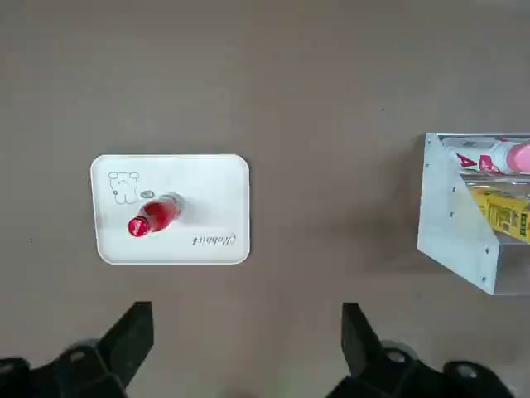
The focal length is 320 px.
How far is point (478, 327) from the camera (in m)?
0.699
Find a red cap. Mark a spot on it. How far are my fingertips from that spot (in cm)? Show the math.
Where the fingertips would meet: pixel (249, 307), depth: about 15.6 cm
Red cap: pixel (138, 225), depth: about 46.2 cm
Ahead = object depth - fingertip depth = 46.2 - 15.6 = 30.6 cm
Right of the fingertips: about -17.6 cm
Down from the fingertips: about -1.8 cm
Straight-line distance = sqrt(ahead^2 + right^2 + down^2) = sqrt(30.6^2 + (-17.6)^2 + (-1.8)^2) = 35.3 cm
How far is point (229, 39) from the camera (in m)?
0.592
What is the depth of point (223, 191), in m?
0.635
